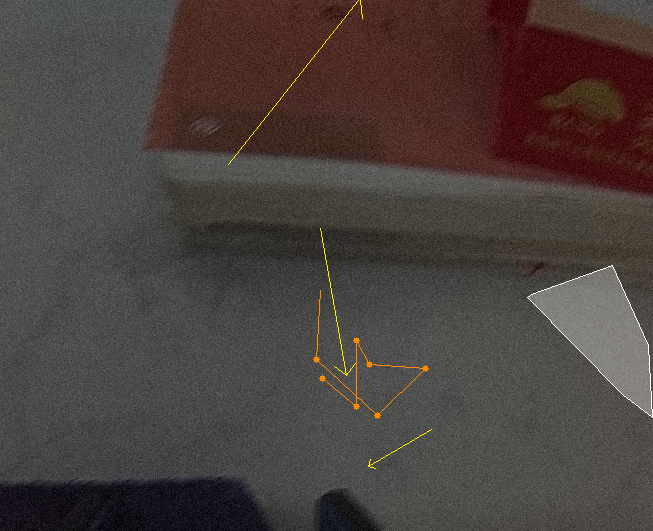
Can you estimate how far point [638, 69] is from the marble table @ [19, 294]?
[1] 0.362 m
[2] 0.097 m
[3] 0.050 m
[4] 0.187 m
4
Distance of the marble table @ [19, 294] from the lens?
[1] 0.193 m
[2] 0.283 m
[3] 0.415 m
1
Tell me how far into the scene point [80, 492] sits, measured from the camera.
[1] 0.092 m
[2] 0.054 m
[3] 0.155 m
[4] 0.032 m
3
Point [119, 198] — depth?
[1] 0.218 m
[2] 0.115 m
1
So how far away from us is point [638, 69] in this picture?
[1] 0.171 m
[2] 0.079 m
1
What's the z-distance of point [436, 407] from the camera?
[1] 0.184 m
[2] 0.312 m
1
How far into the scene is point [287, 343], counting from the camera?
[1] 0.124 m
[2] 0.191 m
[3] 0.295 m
2
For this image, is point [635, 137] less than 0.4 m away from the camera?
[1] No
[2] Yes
2
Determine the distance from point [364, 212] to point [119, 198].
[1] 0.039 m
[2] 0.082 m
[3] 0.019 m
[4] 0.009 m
2
